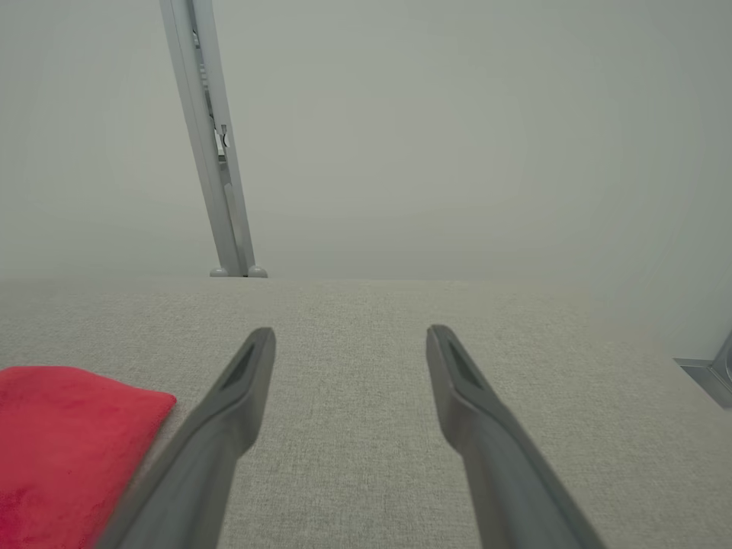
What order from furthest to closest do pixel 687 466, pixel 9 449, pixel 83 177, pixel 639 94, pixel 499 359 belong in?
pixel 83 177, pixel 639 94, pixel 499 359, pixel 687 466, pixel 9 449

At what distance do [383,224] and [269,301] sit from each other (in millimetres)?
352

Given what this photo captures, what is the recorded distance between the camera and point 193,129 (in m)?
0.631

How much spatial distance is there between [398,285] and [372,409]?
0.197 m

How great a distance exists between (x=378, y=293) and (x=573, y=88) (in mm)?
439

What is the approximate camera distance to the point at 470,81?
58.1 centimetres

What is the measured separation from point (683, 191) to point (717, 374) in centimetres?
39.3

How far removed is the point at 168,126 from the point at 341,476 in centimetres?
63.8

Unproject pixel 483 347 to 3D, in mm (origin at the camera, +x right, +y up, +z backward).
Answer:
(101, -63, -324)

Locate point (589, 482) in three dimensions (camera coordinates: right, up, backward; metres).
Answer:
(0.130, -0.121, -0.213)

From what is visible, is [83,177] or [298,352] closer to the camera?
[298,352]

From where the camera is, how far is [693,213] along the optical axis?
24.74 inches

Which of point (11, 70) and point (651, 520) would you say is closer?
point (651, 520)

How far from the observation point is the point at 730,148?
579 millimetres

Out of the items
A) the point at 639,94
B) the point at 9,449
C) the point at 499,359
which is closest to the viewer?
the point at 9,449

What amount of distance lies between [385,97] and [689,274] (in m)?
0.611

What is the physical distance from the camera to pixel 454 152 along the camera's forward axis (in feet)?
2.059

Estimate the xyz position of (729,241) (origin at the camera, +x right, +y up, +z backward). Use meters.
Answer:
(0.607, 0.055, -0.643)

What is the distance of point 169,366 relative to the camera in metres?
0.284

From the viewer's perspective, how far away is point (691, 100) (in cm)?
55.9

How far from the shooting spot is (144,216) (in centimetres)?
70.0

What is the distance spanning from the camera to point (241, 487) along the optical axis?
0.199m

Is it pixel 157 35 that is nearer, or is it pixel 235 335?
pixel 235 335
